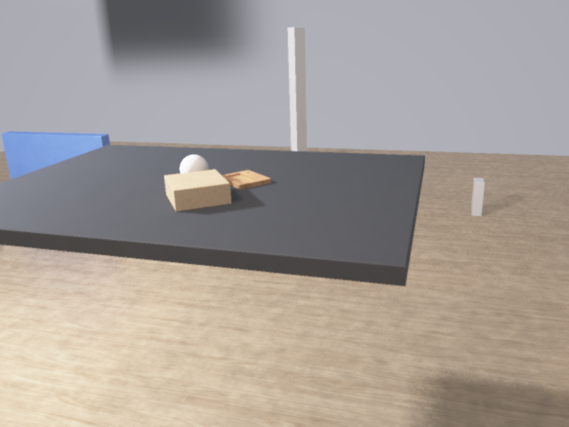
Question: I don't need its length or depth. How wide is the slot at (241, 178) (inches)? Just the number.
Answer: 1.4

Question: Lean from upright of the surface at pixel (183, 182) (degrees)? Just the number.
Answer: 90

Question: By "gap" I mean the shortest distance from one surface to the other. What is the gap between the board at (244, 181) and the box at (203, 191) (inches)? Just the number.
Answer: 1.2

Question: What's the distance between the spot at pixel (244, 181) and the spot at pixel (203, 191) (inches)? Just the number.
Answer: 6.2

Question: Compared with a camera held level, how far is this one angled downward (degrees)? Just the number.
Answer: 20

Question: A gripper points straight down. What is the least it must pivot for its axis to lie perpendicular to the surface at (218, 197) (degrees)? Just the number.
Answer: 90

